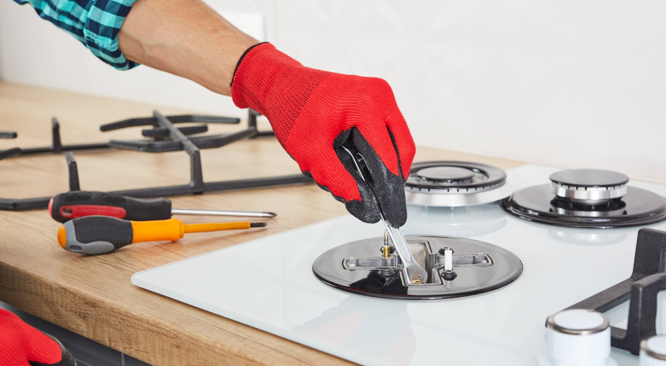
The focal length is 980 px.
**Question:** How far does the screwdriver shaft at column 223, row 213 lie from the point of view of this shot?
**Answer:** 85.8 cm

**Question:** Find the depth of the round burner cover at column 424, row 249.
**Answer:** 74.6 cm

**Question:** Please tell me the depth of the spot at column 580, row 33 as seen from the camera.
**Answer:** 101.0 cm

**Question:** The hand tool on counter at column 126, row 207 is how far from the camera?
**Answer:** 83.1 cm

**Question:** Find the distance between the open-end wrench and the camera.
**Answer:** 69.9 cm

